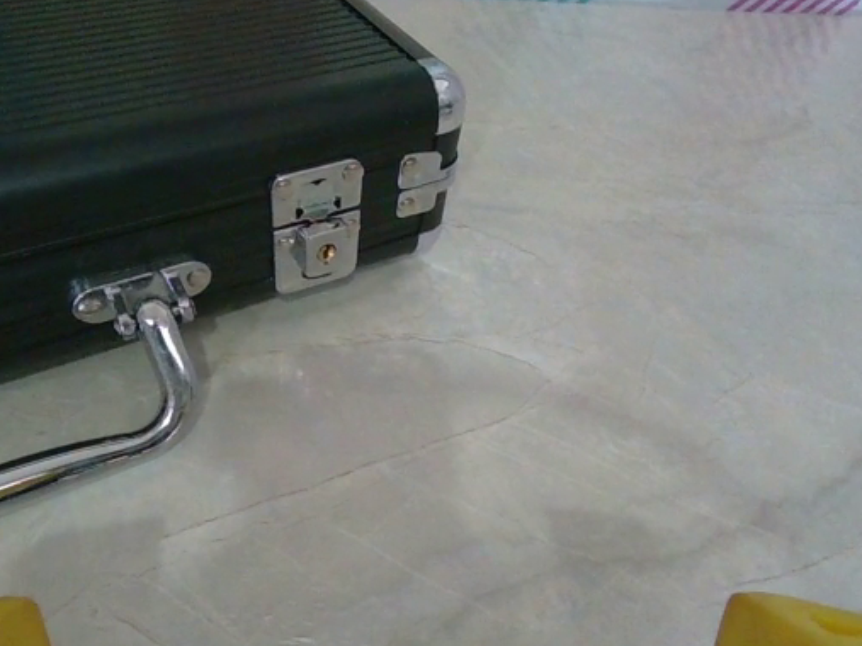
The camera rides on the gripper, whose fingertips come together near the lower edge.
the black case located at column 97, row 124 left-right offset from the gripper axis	2.7 in to the left
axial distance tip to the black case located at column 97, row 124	4.2 in
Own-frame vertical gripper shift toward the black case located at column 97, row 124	up
